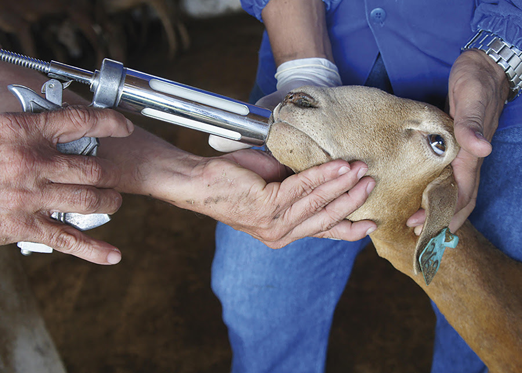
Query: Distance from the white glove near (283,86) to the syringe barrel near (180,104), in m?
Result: Roughly 0.189 m.
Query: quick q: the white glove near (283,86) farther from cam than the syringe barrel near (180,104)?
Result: yes
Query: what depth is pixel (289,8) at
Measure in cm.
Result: I'd estimate 73.8 cm.
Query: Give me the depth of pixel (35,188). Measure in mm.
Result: It's 555 mm away.
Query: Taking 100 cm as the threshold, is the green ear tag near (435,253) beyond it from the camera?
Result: no
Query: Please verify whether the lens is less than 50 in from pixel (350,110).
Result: yes
